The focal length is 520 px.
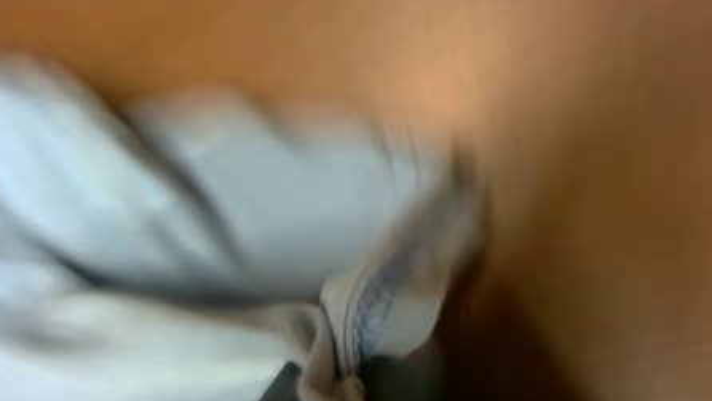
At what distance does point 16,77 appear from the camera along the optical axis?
17.5 centimetres

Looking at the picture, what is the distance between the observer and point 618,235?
5.56 inches

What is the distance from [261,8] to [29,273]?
0.397 ft

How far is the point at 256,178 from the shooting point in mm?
157

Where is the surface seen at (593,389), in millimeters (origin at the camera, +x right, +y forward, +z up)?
(67, 149, -54)

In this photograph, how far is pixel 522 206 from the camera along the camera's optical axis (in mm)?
147

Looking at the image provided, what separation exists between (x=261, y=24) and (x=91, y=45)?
0.066 m

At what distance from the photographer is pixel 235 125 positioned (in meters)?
0.159

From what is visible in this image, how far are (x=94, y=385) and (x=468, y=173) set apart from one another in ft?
0.469

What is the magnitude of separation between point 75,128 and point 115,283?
0.052 metres

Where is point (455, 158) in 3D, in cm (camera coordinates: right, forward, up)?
(2.8, 14.9, 1.2)

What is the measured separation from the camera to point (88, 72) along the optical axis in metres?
0.180

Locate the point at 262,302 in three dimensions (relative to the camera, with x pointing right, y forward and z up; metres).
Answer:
(-0.029, 0.161, -0.032)

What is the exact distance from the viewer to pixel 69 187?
0.167m

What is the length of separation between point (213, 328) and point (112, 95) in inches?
3.51

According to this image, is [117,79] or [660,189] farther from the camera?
[117,79]

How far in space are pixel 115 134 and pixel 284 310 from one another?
0.255ft

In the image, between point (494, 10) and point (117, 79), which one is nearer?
point (494, 10)

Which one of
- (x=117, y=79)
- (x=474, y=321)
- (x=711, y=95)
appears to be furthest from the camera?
(x=117, y=79)

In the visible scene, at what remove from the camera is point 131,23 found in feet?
0.564

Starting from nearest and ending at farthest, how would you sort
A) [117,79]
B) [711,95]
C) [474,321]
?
[711,95]
[474,321]
[117,79]

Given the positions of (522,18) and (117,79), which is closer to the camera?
(522,18)

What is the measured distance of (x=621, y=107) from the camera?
0.136m
